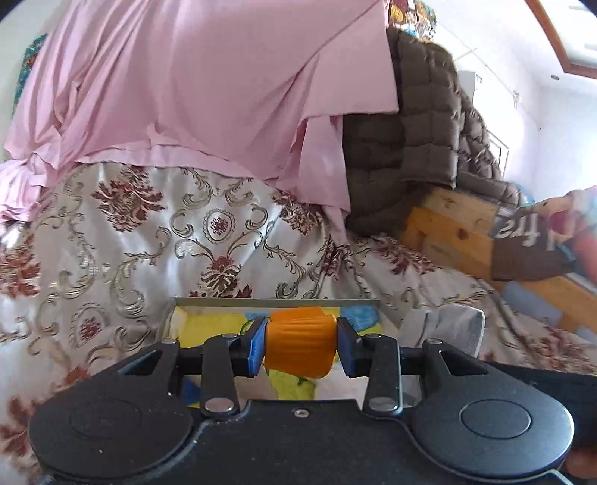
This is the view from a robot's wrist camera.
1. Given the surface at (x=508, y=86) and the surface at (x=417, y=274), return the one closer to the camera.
The surface at (x=417, y=274)
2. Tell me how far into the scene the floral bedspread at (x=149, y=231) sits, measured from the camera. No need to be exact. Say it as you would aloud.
Four hundred forty-four millimetres
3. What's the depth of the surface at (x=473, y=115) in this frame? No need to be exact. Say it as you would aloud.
Seven hundred six millimetres
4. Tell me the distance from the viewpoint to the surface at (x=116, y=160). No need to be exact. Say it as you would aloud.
Five hundred ten millimetres
